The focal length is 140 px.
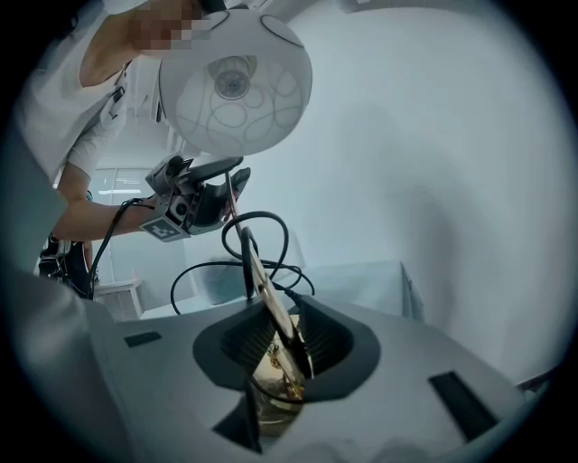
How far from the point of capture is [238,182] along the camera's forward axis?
0.199m

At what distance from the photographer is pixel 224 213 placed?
0.210m

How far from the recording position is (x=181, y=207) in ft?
0.554

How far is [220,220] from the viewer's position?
0.689 feet

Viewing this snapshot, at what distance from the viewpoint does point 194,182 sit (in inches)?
6.79

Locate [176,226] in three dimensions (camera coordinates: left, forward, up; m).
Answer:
(0.175, 0.174, 0.006)

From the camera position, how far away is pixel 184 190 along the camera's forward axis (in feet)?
0.554

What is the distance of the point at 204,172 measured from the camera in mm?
169

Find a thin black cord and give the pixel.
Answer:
[286,240]

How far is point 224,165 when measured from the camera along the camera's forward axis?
0.172m
